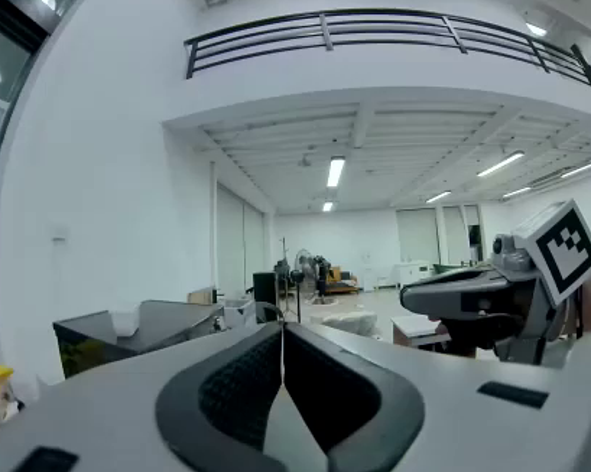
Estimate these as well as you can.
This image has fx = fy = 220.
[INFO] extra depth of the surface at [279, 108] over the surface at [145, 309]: 0.90 m
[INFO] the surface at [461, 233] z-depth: 6.58 m
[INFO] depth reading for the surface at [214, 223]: 2.85 m
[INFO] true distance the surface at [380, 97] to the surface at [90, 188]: 2.42 m
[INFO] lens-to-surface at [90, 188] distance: 1.05 m
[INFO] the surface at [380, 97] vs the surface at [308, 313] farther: The surface at [308, 313]
